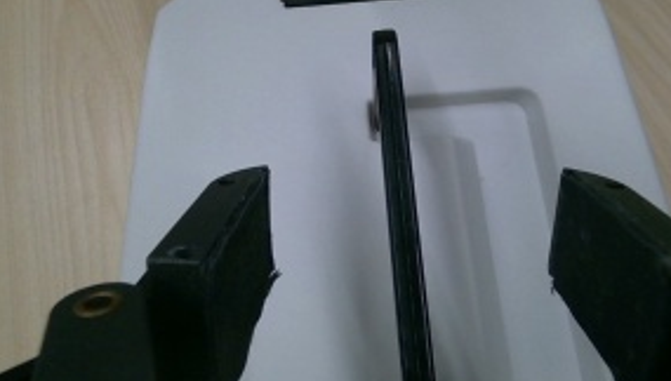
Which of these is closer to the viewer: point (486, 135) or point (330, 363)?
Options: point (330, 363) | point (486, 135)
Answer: point (330, 363)
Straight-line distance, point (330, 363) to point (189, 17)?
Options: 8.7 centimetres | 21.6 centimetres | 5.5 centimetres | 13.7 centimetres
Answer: 13.7 centimetres
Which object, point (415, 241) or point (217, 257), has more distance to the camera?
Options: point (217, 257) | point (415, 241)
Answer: point (415, 241)
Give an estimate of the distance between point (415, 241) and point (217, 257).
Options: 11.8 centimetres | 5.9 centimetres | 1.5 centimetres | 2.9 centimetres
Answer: 5.9 centimetres
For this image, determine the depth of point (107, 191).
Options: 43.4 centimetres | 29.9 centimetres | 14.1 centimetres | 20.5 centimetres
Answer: 20.5 centimetres
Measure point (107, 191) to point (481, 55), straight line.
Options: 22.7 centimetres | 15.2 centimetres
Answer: 15.2 centimetres
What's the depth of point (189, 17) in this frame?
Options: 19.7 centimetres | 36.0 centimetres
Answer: 19.7 centimetres
